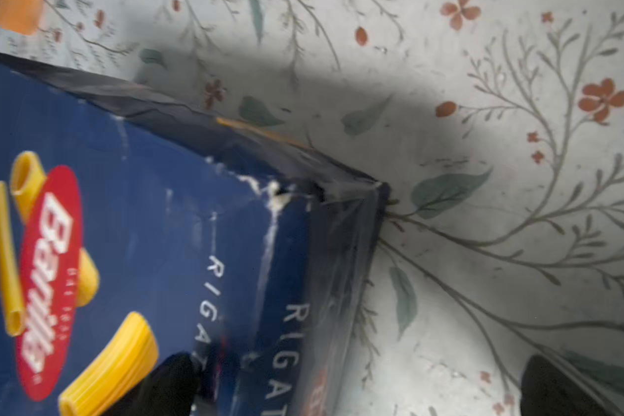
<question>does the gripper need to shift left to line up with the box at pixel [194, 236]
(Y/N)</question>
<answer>Y</answer>
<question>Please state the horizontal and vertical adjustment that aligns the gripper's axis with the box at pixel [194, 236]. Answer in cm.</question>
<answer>4.4 left; 3.8 up</answer>
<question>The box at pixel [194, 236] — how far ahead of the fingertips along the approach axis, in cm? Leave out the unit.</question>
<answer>1.0</answer>
